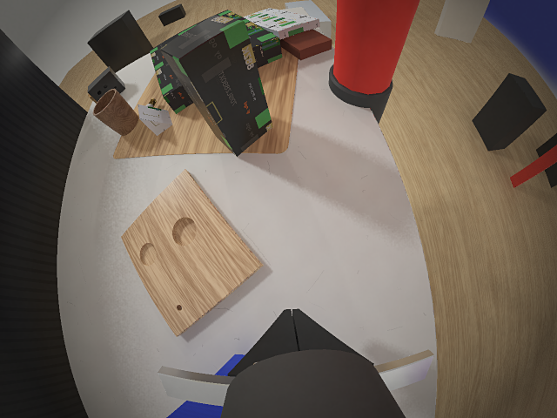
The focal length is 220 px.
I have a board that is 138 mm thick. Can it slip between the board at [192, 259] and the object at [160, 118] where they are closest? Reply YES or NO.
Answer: NO
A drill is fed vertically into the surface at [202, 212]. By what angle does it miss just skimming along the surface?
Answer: about 90°
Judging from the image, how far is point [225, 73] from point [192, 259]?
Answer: about 180 mm
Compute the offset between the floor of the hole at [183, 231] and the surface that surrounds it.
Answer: about 7 mm
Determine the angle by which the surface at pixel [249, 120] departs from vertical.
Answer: about 0°
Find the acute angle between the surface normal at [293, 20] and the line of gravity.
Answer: about 8°
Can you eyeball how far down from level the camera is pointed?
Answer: about 72°
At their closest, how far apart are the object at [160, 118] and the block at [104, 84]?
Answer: about 199 mm
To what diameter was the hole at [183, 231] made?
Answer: about 32 mm
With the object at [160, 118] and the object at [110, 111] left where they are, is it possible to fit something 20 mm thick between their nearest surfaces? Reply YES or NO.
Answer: YES
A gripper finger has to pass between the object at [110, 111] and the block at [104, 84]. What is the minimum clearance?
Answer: about 124 mm
